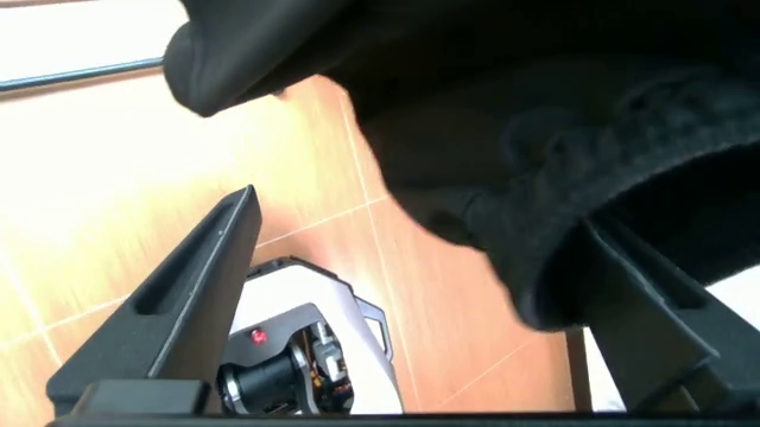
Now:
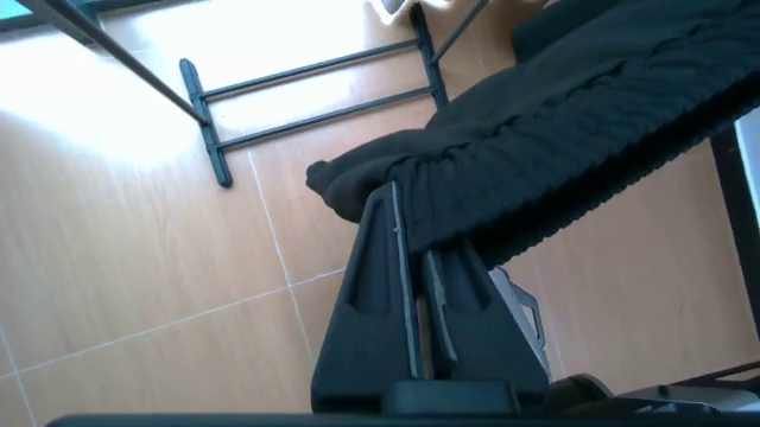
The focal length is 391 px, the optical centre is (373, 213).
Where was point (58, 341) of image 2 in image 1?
out of view
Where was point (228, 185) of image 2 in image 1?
out of view
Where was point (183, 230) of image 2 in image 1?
out of view
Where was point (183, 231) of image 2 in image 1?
out of view
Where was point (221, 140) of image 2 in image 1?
out of view
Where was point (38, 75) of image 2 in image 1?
out of view
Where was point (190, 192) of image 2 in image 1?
out of view
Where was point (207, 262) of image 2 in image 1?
out of view
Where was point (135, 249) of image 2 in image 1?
out of view
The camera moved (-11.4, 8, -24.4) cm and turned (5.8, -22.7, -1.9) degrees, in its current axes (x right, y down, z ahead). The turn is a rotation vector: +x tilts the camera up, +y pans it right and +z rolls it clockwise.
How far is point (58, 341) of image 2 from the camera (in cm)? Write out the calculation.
Same point in image 1: out of view, so can't triangulate
Depth by eye: about 113.6 cm
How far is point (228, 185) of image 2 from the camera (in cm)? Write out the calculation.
Same point in image 1: out of view, so can't triangulate
Depth by eye: about 117.1 cm
